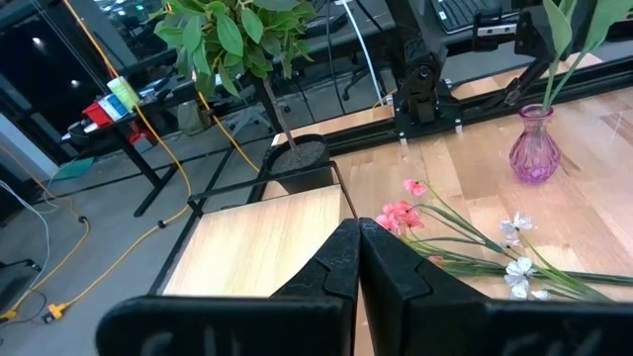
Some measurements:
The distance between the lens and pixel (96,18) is three hundred thirty-two centimetres.
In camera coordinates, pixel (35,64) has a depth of three hundred forty-three centimetres.
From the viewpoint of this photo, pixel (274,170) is fifty-nine centimetres away.
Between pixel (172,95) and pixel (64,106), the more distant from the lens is pixel (64,106).
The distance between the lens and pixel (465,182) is fifty-two centimetres.
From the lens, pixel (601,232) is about thirty-eight centimetres away.
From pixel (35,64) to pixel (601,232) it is four hundred seventy-six centimetres.
